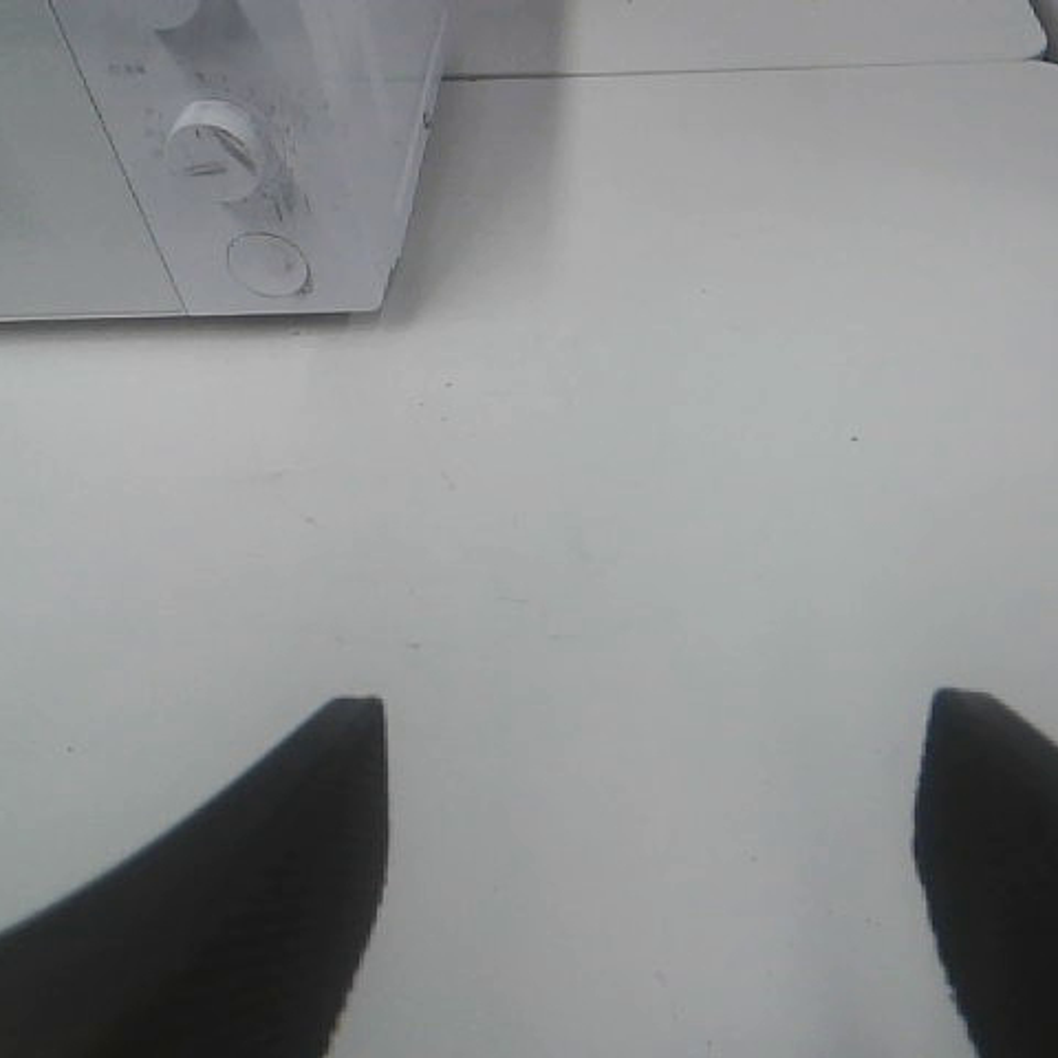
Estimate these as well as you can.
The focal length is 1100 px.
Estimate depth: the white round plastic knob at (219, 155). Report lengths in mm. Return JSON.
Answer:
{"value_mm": 441}
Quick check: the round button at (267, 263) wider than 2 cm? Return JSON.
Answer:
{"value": true}
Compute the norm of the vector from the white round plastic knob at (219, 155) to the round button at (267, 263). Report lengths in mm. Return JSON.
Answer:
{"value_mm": 67}
